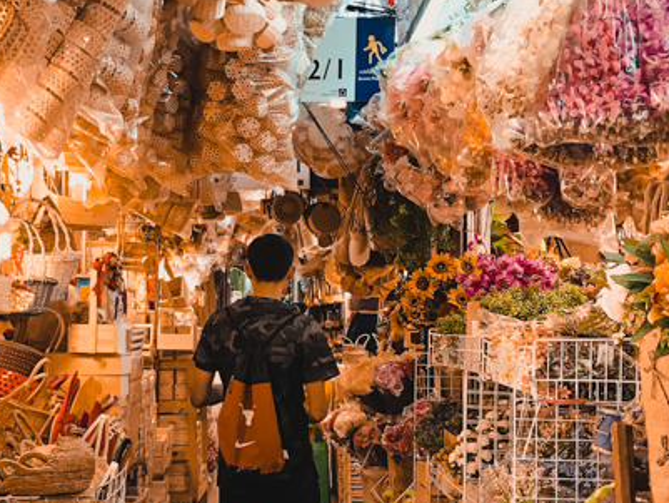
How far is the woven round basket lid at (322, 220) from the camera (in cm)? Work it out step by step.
Opposite edges: (307, 218), (341, 218)
Physical size ≈ 22.3 cm
Size in pixels = 341 − 307 = 34 px
Focal length ≈ 1010 px
Distance from the camera = focal length × physical size / size in pixels = 1010 × 22.3 / 34 = 662.4 cm
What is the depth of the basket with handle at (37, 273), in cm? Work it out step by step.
Opposite edges: (34, 227), (23, 312)
Physical size ≈ 35.0 cm
Size in pixels = √((34 − 23)² + (312 − 227)²) = 86 px
Distance from the camera = focal length × physical size / size in pixels = 1010 × 35.0 / 86 = 411.0 cm
